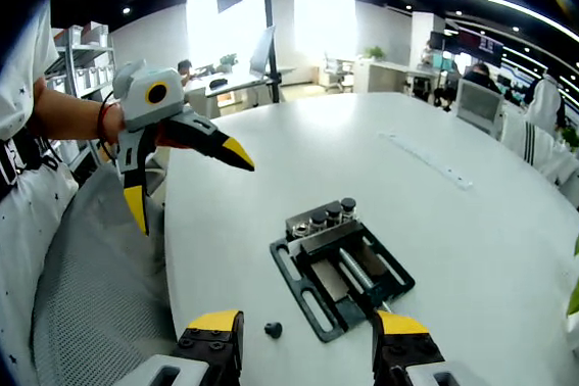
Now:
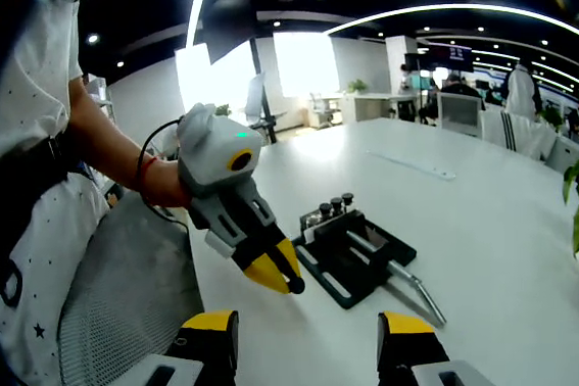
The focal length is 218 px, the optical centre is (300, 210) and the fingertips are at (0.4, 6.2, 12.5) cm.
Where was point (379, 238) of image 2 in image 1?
[377, 261]
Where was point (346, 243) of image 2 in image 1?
[337, 262]
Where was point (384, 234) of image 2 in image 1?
[383, 253]
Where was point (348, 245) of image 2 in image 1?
[340, 264]
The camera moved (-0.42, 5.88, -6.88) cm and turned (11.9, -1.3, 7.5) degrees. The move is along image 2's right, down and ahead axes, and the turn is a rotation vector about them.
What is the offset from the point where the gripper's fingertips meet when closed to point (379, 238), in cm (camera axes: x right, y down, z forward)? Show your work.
Match in image 1: (377, 261)
Lens distortion: small
Without the rotation = (377, 261) rotated by (-11.9, 1.3, -7.5) degrees = (398, 300)
Disparity in y = 300 - 238 = 62 px
Pixels from centre = 300 - 210 = 90 px
Depth = (focal length * move down - pixels from centre * move ahead) / disparity = (218 * 5.88 - 90 * (-6.88)) / 62 = (1281.84 - (-619.2)) / 62 = 1901.04 / 62 = 30.7 cm
Right of the camera ≈ 11.6 cm
Down from the camera ≈ 4.2 cm
Offset = (right, down, depth) - fingertips = (11.6, 4.2, 30.7) - (0.4, 6.2, 12.5) = (11.2, -2.0, 18.2) cm
Between the fingers? no
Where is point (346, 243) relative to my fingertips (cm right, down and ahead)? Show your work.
Match in image 1: (337, 262)
Lens distortion: small
Without the rotation = (337, 262) rotated by (-11.9, 1.3, -7.5) degrees = (355, 307)
Disparity in y = 307 - 243 = 64 px
Pixels from centre = 307 - 210 = 97 px
Depth = (focal length * move down - pixels from centre * move ahead) / disparity = (218 * 5.88 - 97 * (-6.88)) / 64 = (1281.84 - (-667.36)) / 64 = 1949.2 / 64 = 30.5 cm
Right of the camera ≈ 6.6 cm
Down from the camera ≈ 4.8 cm
Offset = (right, down, depth) - fingertips = (6.6, 4.8, 30.5) - (0.4, 6.2, 12.5) = (6.2, -1.4, 18.0) cm
Between the fingers? no
